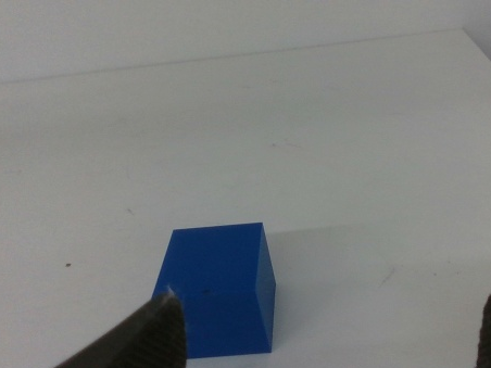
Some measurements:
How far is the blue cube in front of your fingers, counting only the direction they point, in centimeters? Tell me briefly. Approximately 10.9 centimeters.
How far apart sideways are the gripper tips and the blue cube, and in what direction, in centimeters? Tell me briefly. About 5.1 centimeters left.
